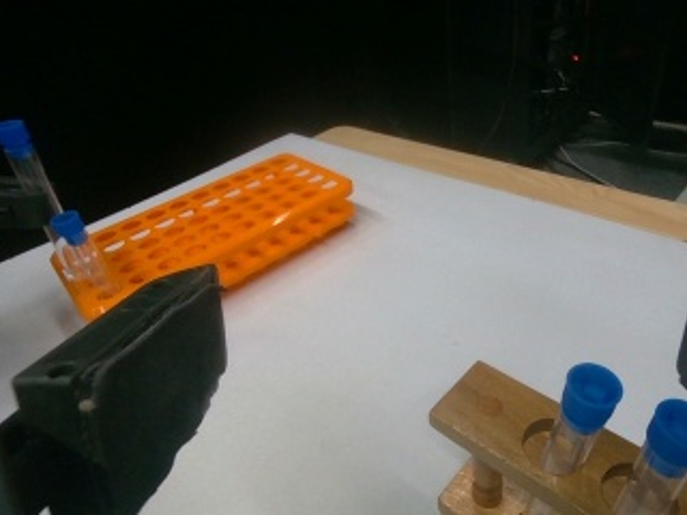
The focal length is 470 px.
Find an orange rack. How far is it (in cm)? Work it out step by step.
Pixel: (241, 222)
Edges: (73, 297), (348, 182)
Apparent span = sqrt((348 - 73)^2 + (297 - 182)^2) = 298 px
Actual span: about 23.8 cm
Depth = focal length * actual span / apparent span = 470 * 23.8 / 298 = 37.5 cm
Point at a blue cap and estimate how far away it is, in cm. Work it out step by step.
Pixel: (591, 395)
Edges: (573, 423), (604, 367)
Apparent span = sqrt((604 - 573)^2 + (423 - 367)^2) = 64 px
Actual span: about 2.0 cm
Depth = focal length * actual span / apparent span = 470 * 2.0 / 64 = 14.7 cm
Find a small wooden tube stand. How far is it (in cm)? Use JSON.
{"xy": [492, 415], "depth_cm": 18.0}
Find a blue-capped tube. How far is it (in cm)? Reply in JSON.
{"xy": [683, 432], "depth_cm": 12.9}
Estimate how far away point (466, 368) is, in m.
0.310
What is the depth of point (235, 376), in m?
0.325
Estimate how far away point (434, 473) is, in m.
0.254
